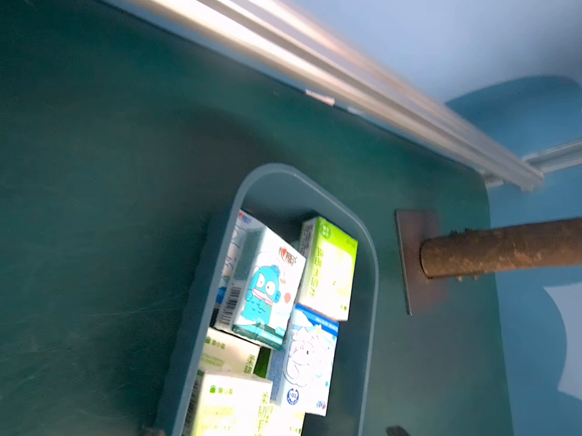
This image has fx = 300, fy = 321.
Using depth, how far is the surface at (372,410) from the surface at (506,164)? 20 inches
Can you tell how far the surface at (113,265) is from the camera? 8 inches
Estimate the distance from the camera to the surface at (195,107). 10 inches
If you measured straight from the surface at (113,265) to the surface at (195,107) with a ruler, what would you get? 5 inches
